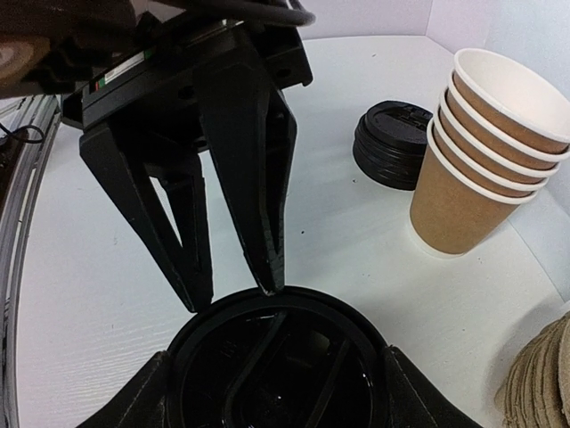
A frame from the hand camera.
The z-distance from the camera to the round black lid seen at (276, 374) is 9 cm.
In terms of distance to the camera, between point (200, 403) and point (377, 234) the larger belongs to point (377, 234).
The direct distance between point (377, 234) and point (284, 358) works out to 17 cm.
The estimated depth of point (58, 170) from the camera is 30 cm.
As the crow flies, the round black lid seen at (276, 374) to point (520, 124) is 15 cm.
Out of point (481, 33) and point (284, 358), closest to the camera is point (284, 358).
